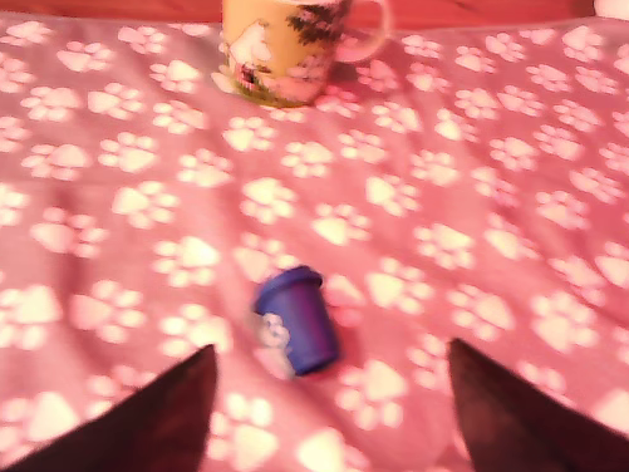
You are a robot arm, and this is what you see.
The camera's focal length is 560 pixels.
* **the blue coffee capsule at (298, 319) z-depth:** 25.0 cm
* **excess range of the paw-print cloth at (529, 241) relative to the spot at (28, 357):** 8.7 cm
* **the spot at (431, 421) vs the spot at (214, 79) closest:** The spot at (431, 421)
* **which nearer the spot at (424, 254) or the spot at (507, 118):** The spot at (424, 254)
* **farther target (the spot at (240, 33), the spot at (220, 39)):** The spot at (220, 39)
